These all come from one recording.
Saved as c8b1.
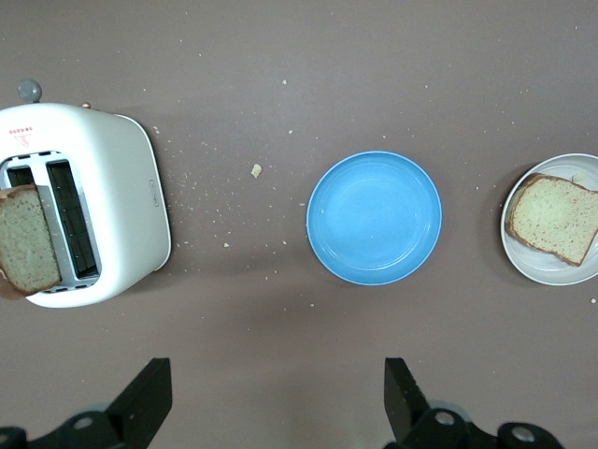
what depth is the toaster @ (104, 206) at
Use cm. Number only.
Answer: 38.6
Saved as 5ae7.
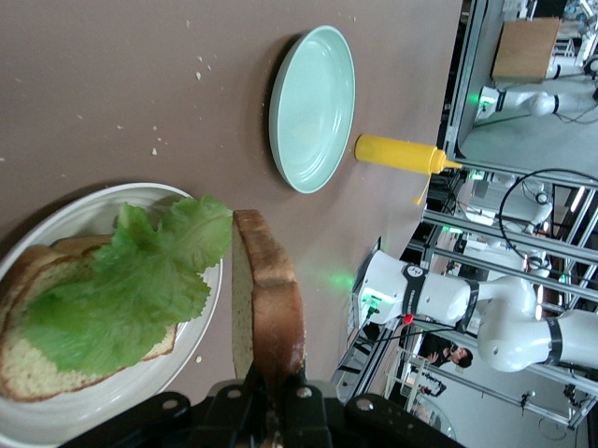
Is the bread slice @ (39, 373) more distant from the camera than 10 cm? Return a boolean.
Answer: True
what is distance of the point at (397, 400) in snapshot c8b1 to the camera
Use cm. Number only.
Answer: 12.8
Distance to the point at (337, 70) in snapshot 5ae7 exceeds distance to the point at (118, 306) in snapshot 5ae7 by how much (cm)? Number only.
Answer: 24.9
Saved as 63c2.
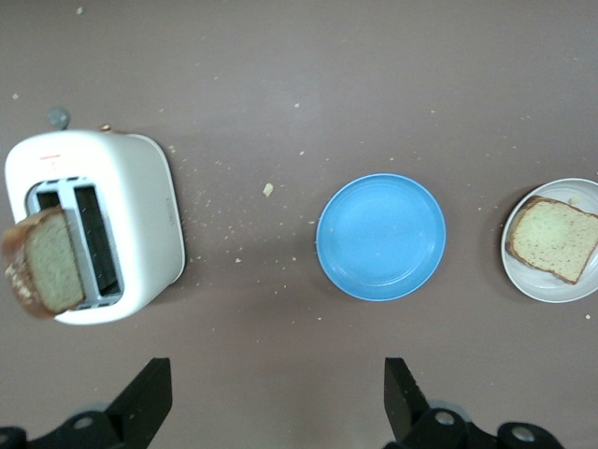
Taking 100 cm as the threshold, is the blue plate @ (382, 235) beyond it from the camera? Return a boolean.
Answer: False
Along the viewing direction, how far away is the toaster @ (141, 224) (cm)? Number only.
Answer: 42.3
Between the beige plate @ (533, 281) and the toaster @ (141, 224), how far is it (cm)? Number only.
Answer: 59.3
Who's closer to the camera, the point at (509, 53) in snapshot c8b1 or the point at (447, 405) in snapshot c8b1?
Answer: point at (509, 53) in snapshot c8b1
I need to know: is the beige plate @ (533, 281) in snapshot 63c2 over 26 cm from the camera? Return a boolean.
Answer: True
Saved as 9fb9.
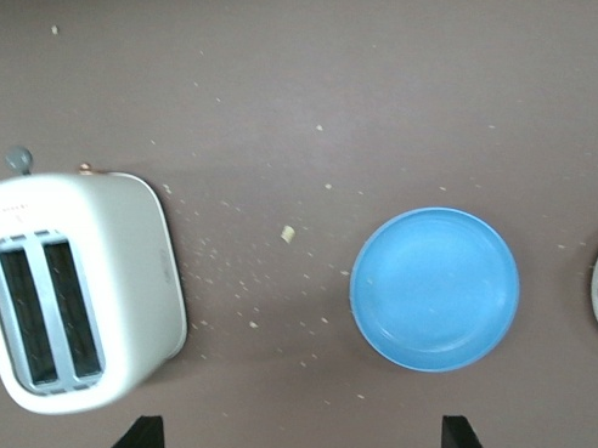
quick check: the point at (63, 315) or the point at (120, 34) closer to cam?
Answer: point at (63, 315)
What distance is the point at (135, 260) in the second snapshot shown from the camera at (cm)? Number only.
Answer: 26.0
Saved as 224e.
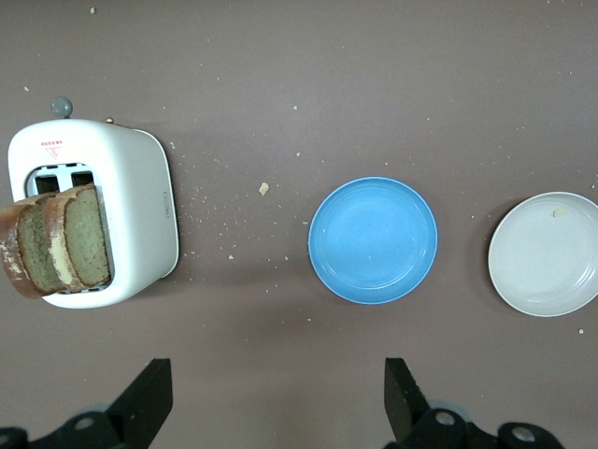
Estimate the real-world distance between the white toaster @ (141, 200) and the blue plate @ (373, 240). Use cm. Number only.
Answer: 34.2
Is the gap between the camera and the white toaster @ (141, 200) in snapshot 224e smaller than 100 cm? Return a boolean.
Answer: True
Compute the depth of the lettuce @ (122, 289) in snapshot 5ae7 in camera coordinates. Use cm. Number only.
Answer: 25.0
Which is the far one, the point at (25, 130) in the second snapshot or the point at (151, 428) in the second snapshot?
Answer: point at (25, 130) in the second snapshot
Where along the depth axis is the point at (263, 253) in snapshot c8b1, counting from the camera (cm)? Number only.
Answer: 56.0
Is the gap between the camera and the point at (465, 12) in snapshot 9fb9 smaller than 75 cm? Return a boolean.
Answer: True
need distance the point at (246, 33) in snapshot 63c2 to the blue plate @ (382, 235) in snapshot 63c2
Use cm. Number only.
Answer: 36.0
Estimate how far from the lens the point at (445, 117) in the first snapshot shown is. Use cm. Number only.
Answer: 53.0
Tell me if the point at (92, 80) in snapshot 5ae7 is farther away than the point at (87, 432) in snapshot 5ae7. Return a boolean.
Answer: True
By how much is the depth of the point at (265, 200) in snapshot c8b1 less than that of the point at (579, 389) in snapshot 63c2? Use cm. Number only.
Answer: 8.6
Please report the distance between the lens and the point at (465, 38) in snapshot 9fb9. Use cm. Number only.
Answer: 54.6
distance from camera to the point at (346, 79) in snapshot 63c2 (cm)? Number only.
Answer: 53.2
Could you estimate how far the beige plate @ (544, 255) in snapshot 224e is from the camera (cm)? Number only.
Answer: 56.1
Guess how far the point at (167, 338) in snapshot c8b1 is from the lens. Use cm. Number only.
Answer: 58.3
